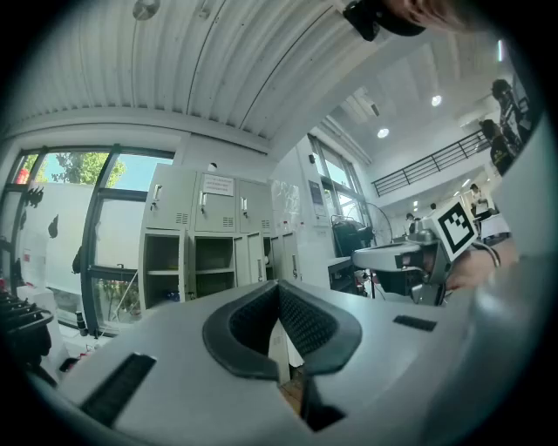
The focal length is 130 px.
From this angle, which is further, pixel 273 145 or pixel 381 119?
pixel 381 119

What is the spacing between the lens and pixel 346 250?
2.149 metres

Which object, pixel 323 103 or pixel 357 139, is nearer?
pixel 323 103

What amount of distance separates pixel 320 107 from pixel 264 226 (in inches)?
55.44

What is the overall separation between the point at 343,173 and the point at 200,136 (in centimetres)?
457.7

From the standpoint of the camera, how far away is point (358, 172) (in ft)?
17.081

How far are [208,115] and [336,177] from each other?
3.769 m

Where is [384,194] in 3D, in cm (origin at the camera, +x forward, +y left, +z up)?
(504.5, -492.2, 112.7)

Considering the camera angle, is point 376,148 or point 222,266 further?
point 376,148

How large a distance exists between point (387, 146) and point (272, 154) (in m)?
6.116

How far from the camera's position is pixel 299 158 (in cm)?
240.1

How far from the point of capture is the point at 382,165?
489.1cm

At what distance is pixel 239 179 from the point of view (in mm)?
1000

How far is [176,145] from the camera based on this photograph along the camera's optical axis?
1297mm

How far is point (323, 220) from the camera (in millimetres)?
2214

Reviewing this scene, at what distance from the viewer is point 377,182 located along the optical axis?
528.9 cm

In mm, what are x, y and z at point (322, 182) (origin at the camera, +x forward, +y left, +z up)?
(3131, -1122, 917)

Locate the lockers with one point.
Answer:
(196, 252)
